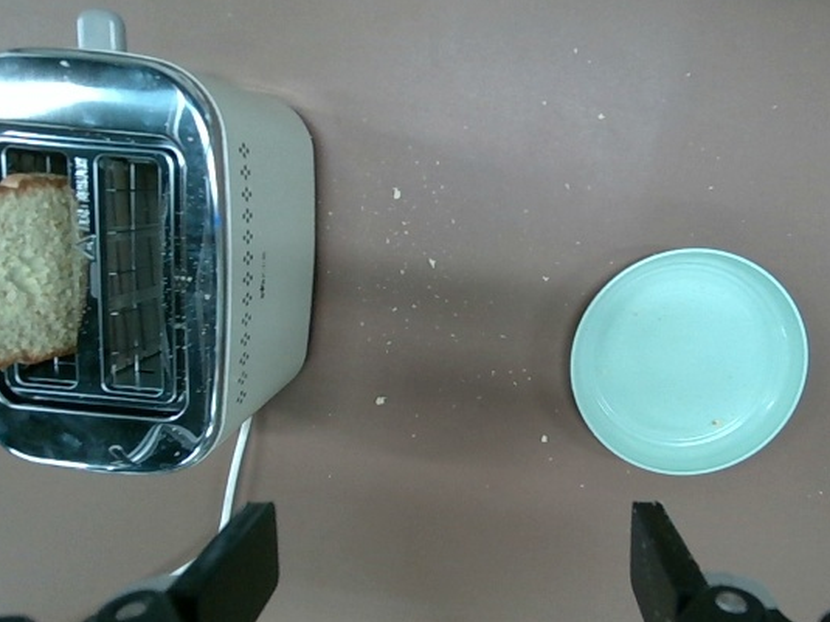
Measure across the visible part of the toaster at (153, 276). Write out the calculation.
True size ≈ 24.3 cm
Edges: (153, 58), (153, 472)
Size in the image = 472 − 58 = 414 px
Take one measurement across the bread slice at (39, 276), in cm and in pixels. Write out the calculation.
True size ≈ 10.7 cm
Edges: (39, 174), (39, 360)
Size in the image = 360 − 174 = 186 px
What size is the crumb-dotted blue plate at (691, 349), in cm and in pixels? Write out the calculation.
True size ≈ 20.0 cm
Edges: (571, 361), (807, 361)
Size in the image = 807 − 571 = 236 px
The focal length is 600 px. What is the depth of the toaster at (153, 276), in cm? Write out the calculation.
Distance from the camera = focal length × true size / size in the image = 600 × 24.3 / 414 = 35.2 cm
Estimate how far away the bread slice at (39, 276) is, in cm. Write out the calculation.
Distance from the camera = focal length × true size / size in the image = 600 × 10.7 / 186 = 34.5 cm
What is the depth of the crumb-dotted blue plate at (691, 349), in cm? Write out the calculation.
Distance from the camera = focal length × true size / size in the image = 600 × 20.0 / 236 = 50.8 cm
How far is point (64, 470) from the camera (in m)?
0.567
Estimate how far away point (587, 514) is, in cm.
55.9
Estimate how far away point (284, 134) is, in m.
0.433
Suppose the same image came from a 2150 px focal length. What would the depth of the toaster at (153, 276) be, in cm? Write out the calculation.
Distance from the camera = focal length × true size / size in the image = 2150 × 24.3 / 414 = 126.2 cm
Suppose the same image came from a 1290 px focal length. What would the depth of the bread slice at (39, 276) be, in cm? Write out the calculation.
Distance from the camera = focal length × true size / size in the image = 1290 × 10.7 / 186 = 74.2 cm
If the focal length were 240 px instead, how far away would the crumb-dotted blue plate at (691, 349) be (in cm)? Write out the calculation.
Distance from the camera = focal length × true size / size in the image = 240 × 20.0 / 236 = 20.3 cm
